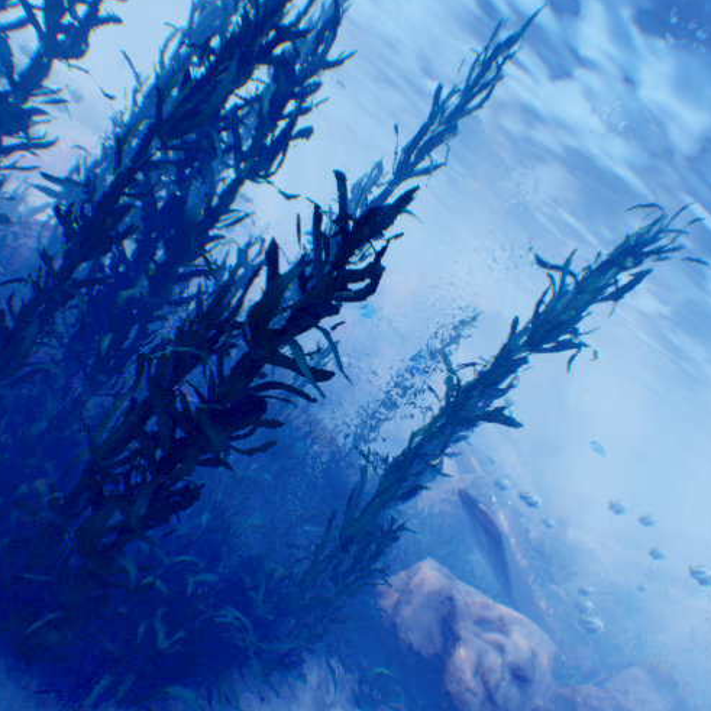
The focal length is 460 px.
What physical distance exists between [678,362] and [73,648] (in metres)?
32.1

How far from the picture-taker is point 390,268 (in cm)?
3745

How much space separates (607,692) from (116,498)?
10.5 meters

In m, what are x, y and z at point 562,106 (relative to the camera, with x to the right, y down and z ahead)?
(6.52, -7.75, 14.51)

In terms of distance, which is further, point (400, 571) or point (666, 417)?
point (666, 417)

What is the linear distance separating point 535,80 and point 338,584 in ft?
50.4

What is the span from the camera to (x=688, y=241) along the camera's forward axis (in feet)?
50.6

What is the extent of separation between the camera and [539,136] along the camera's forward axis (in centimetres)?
1717

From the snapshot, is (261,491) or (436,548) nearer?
(261,491)

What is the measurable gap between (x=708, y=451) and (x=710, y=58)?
47092 millimetres

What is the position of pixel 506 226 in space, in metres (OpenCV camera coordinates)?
(9.93, -8.35, 30.17)

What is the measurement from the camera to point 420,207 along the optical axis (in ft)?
154

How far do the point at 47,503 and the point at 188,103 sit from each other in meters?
4.96

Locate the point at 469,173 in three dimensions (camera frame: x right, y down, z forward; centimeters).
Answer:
(660, -1031, 2652)

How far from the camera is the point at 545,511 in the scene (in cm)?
2351

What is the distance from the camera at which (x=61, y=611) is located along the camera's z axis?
441cm

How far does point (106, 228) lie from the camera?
4293mm

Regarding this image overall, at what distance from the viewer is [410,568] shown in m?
9.80

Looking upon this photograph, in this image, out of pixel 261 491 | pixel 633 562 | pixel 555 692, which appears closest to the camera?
pixel 261 491

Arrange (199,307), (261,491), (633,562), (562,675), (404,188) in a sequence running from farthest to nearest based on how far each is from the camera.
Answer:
(404,188) → (633,562) → (562,675) → (261,491) → (199,307)

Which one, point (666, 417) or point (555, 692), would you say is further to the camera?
point (666, 417)

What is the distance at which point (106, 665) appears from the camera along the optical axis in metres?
5.10

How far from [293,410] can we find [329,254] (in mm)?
8500
